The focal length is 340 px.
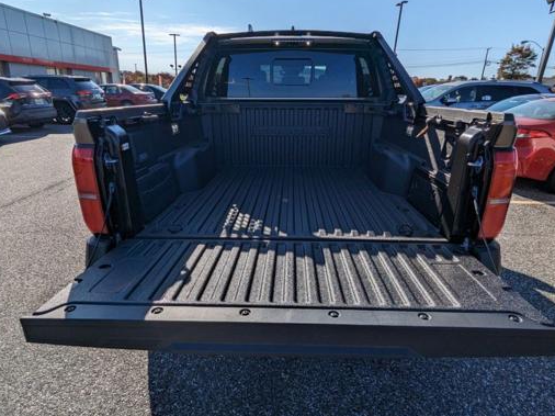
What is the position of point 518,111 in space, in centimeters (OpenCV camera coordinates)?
(434, -174, 612)

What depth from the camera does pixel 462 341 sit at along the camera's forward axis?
1435 mm

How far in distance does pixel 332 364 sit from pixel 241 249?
102 centimetres

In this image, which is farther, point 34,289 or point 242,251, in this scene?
point 34,289

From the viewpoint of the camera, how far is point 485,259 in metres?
2.00

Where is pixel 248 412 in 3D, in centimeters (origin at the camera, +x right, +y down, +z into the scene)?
(-17, 117, 196)

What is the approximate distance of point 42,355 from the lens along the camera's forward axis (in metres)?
2.40

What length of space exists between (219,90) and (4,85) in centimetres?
1118

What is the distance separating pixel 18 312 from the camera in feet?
9.37

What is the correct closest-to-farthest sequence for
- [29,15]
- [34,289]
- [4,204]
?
[34,289] < [4,204] < [29,15]

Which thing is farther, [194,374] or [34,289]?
[34,289]

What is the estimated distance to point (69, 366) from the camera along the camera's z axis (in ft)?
7.56

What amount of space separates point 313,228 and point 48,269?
9.12 feet

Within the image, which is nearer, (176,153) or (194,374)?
(194,374)

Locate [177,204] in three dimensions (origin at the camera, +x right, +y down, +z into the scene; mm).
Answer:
(-867, -29, 3000)

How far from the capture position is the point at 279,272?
6.23 ft

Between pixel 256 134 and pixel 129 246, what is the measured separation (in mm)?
2350

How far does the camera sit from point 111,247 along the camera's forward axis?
210 centimetres

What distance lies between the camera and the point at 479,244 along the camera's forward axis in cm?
207

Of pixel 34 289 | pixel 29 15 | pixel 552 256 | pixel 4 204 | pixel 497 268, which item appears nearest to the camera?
pixel 497 268

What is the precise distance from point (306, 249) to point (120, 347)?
1.15 meters

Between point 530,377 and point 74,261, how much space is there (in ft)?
13.4

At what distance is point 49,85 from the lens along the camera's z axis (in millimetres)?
14579
